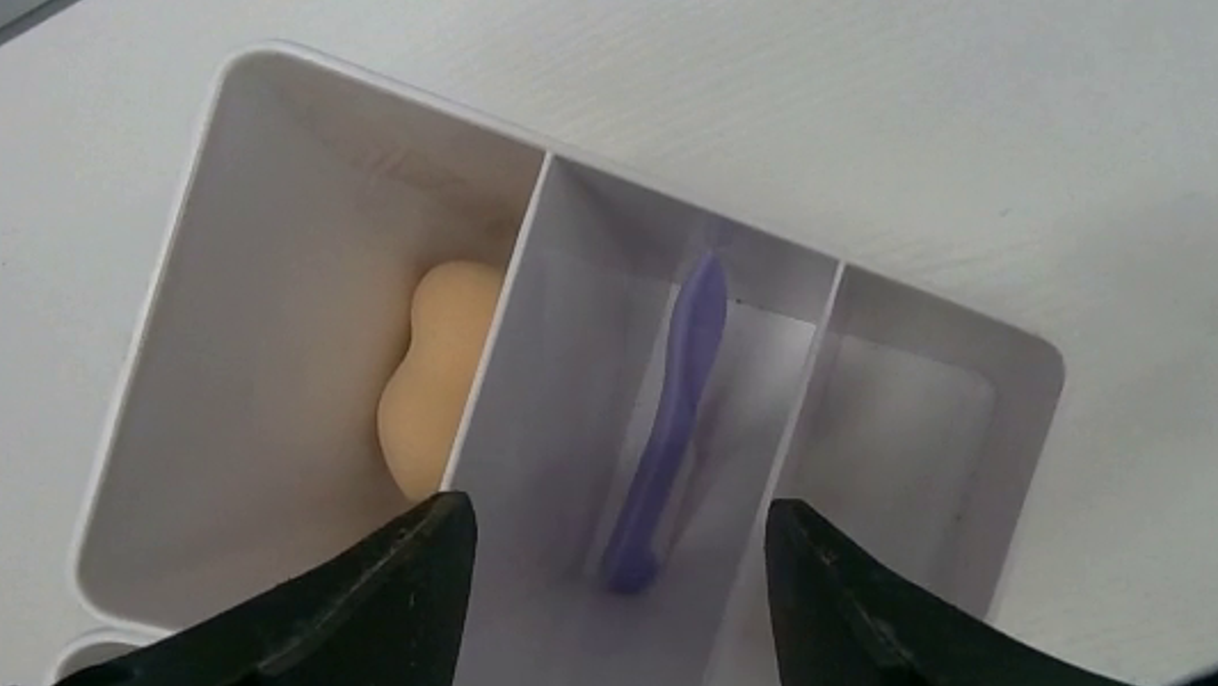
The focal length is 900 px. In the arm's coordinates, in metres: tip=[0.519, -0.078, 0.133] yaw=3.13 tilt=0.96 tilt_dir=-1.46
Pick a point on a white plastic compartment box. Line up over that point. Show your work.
White plastic compartment box: at (273, 238)
Where the gripper would land: (700, 498)
Error right in the picture ≈ -0.062 m
Error up in the picture ≈ 0.048 m
Picture right, in the arm's axes = (cos(yaw), sin(yaw)) = (cos(3.13), sin(3.13)) = (-1.000, 0.012)
Picture up, in the arm's axes = (-sin(yaw), cos(yaw)) = (-0.012, -1.000)
Move = error right * picture right + error up * picture up = -0.062 * (-1.000, 0.012) + 0.048 * (-0.012, -1.000) = (0.061, -0.049) m
Goal = tip + move = (0.519, -0.078) + (0.061, -0.049) = (0.580, -0.127) m
Distance to move = sqrt(0.061^2 + (-0.049)^2) = 0.078 m
Lined up before the move (within 0.02 m)? 0.078 >= 0.02, so no
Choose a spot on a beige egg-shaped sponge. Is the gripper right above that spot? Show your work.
Beige egg-shaped sponge: at (435, 389)
Where the gripper would land: (700, 498)
Error right in the picture ≈ -0.050 m
Error up in the picture ≈ 0.025 m
Picture right, in the arm's axes = (cos(yaw), sin(yaw)) = (cos(3.13), sin(3.13)) = (-1.000, 0.012)
Picture up, in the arm's axes = (-sin(yaw), cos(yaw)) = (-0.012, -1.000)
Move = error right * picture right + error up * picture up = -0.050 * (-1.000, 0.012) + 0.025 * (-0.012, -1.000) = (0.050, -0.026) m
Goal = tip + move = (0.519, -0.078) + (0.050, -0.026) = (0.569, -0.104) m
Distance to move = sqrt(0.050^2 + (-0.026)^2) = 0.056 m
Lined up (within 0.02 m)? 0.056 >= 0.02, so no
